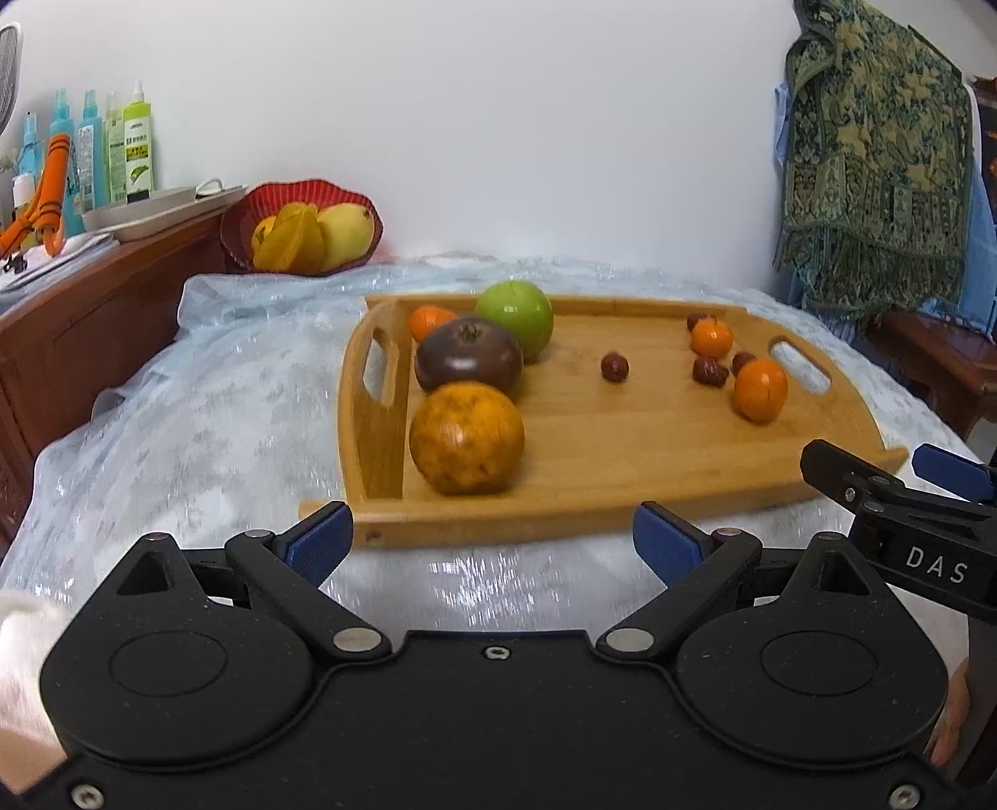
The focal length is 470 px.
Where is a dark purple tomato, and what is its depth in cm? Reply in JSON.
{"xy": [469, 363], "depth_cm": 26.2}
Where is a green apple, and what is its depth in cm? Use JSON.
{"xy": [516, 318], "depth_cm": 31.2}
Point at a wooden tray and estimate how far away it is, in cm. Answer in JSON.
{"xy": [624, 462], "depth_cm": 25.2}
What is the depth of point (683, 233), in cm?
73.8
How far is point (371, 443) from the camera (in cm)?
22.4
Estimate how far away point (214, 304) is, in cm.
40.1
